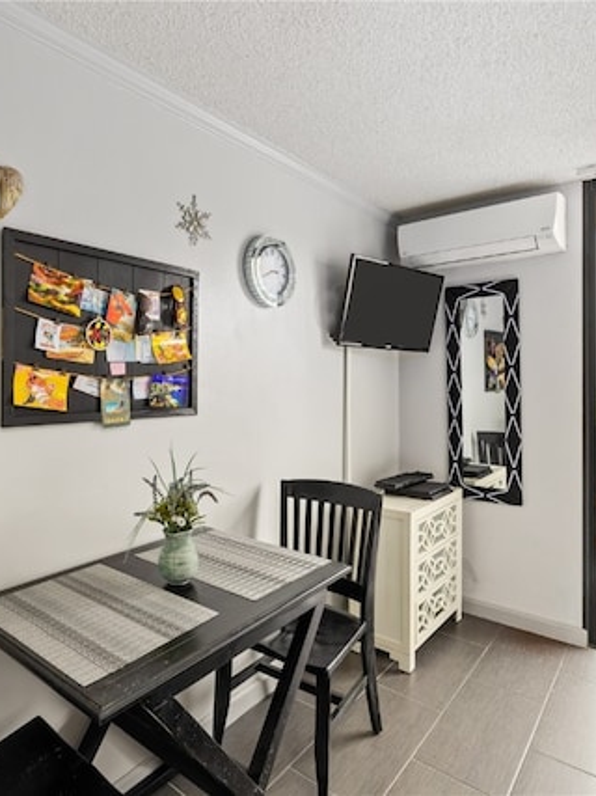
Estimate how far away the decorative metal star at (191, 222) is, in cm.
202.5
